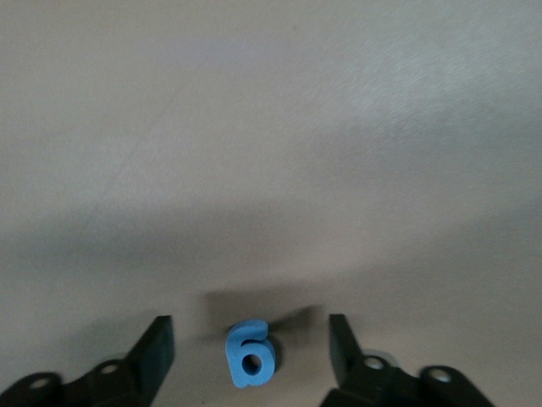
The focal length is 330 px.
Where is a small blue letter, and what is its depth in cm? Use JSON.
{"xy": [249, 347], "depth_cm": 16.6}
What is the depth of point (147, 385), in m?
0.121
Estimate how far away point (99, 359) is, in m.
0.179
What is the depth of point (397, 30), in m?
0.152
